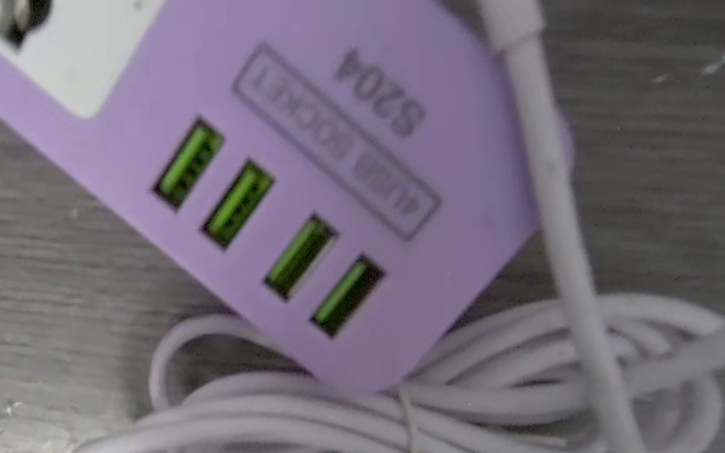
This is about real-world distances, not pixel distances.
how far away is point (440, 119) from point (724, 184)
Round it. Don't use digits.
Three inches.
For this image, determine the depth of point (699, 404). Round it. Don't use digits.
Four inches.
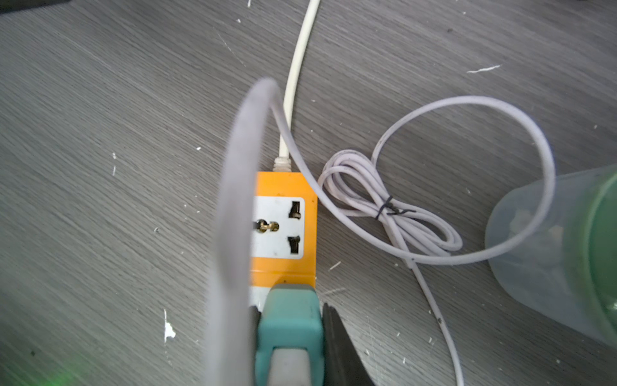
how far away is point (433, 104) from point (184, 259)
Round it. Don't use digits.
Eight inches.
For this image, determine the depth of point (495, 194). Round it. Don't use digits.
Six inches.
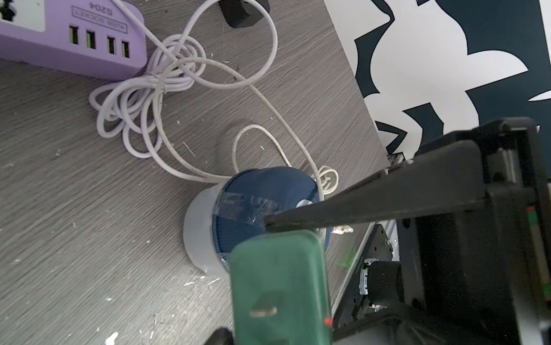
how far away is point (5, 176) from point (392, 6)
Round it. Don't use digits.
Twenty-three inches.
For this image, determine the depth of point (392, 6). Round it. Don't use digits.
Twenty-one inches.
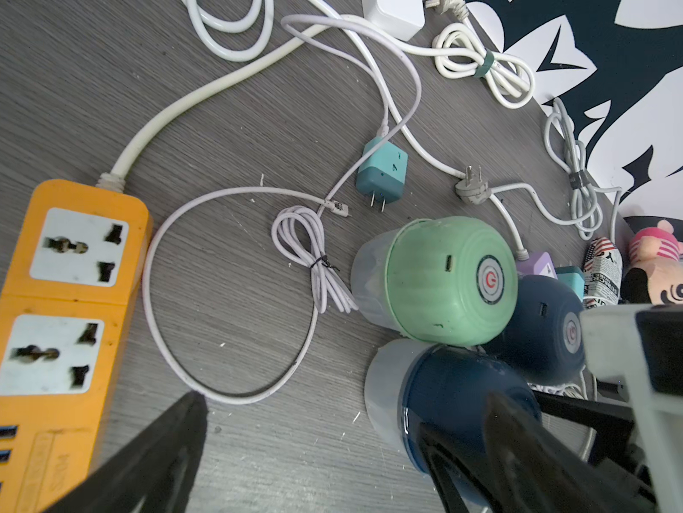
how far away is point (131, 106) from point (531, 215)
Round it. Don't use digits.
Nineteen inches.
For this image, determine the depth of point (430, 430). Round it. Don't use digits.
Seven inches.
